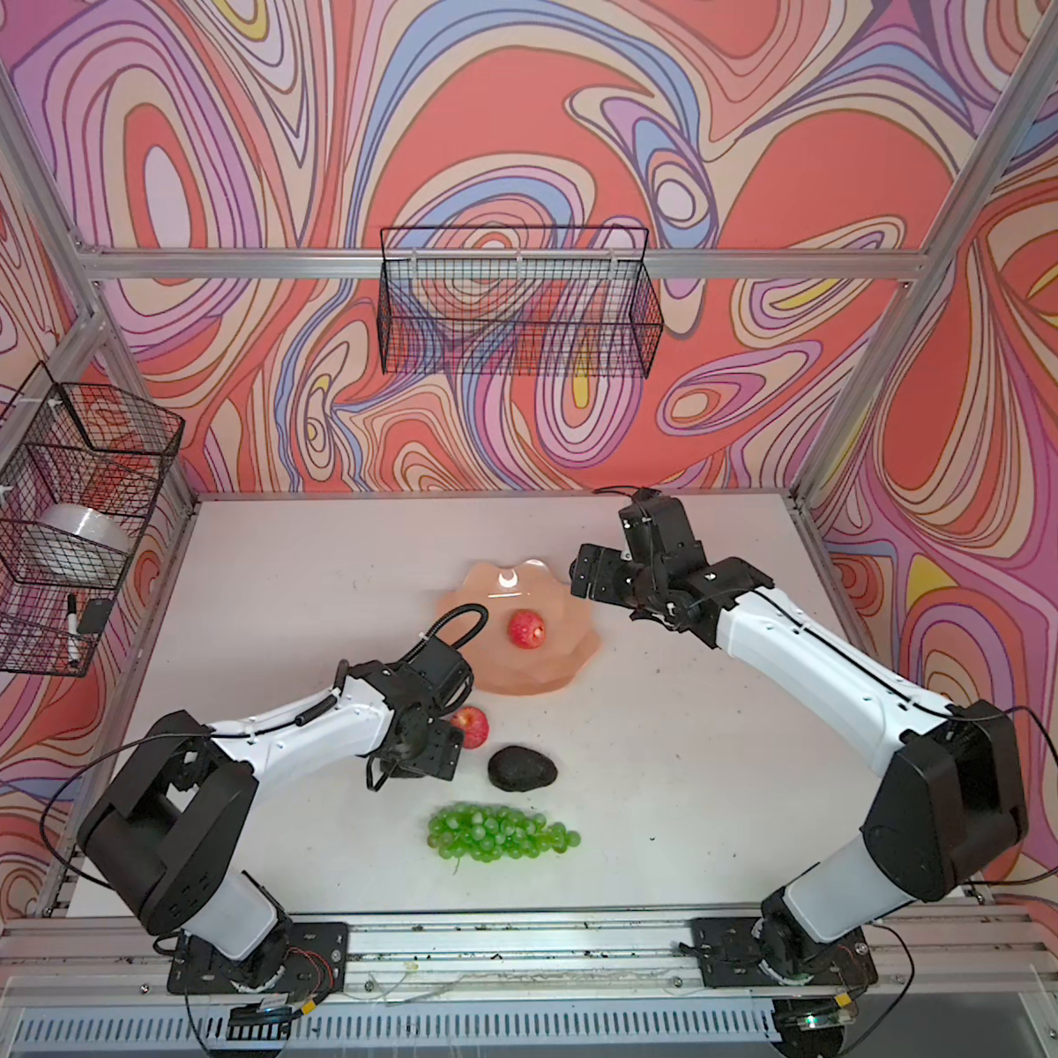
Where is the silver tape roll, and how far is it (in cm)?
(103, 527), 75.0 cm
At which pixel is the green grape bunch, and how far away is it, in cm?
(465, 830), 79.6 cm
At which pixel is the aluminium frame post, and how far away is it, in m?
(959, 213), 0.864 m
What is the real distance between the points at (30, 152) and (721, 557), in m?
1.16
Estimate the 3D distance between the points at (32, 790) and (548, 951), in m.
0.67
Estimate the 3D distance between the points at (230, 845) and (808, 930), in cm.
55.4
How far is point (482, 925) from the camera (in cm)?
78.3
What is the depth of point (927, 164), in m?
0.85
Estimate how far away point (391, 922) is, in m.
0.78
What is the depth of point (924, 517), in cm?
95.5
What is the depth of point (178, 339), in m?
1.01
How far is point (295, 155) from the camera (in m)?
0.84
